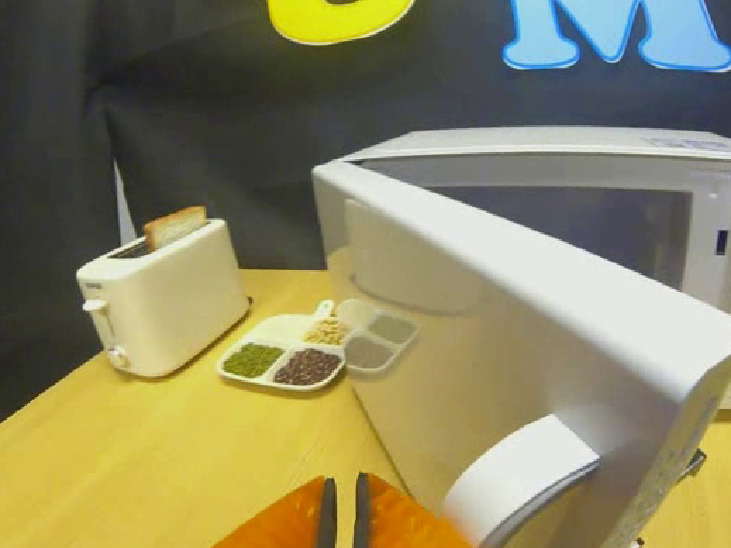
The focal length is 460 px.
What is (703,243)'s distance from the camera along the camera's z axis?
0.864 feet

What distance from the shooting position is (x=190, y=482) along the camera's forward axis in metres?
0.339

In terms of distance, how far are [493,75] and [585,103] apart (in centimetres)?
14.5

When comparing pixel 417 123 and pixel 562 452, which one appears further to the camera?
pixel 417 123

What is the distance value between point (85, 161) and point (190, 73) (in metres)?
0.311

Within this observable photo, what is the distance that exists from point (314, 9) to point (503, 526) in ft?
2.695

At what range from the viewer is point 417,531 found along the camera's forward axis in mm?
102

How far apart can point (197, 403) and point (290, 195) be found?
1.563ft

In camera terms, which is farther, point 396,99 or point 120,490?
point 396,99

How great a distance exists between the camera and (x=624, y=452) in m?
0.093

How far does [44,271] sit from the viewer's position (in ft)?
2.486

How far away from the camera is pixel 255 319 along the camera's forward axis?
653 mm

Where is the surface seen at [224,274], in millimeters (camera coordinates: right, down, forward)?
(-191, -1, 606)

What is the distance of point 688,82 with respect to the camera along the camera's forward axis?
0.489 meters

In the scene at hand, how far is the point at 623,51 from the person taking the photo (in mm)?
517

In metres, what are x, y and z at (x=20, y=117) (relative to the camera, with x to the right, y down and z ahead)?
(-0.666, -0.364, 0.664)

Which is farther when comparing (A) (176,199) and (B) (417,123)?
(A) (176,199)
